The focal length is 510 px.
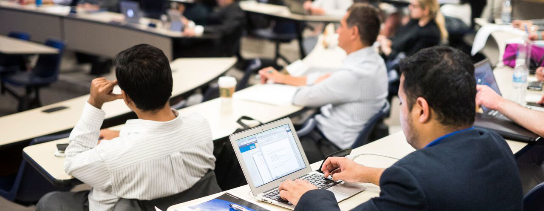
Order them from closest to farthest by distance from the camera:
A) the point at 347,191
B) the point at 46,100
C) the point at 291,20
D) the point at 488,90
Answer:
the point at 347,191, the point at 488,90, the point at 46,100, the point at 291,20

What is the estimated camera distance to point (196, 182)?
6.59 feet

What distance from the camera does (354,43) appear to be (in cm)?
300

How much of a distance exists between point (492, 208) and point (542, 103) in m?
1.63

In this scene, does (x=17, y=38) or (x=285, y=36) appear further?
(x=285, y=36)

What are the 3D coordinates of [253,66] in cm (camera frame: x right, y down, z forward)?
(-14, -30, 395)

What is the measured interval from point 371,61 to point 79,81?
4417 millimetres

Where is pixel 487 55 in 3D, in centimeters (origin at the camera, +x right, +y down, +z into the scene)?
(193, -45, 456)

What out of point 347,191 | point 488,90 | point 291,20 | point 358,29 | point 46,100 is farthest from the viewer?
point 291,20

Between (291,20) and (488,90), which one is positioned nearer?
(488,90)

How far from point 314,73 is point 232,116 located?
3.04ft

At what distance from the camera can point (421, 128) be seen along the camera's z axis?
4.55ft

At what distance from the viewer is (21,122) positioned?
8.96ft

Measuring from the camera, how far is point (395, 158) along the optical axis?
208cm

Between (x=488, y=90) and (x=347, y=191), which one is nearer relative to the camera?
(x=347, y=191)

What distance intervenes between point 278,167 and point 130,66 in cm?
66

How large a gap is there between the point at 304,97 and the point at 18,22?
5.63 m

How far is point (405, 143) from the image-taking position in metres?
2.27

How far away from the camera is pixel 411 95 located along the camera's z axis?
1.39 meters

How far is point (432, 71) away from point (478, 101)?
1.15 meters

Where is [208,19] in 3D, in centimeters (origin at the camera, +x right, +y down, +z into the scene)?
(-88, -119, 709)

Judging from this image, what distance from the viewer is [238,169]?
2535mm

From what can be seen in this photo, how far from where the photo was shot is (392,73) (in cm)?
402
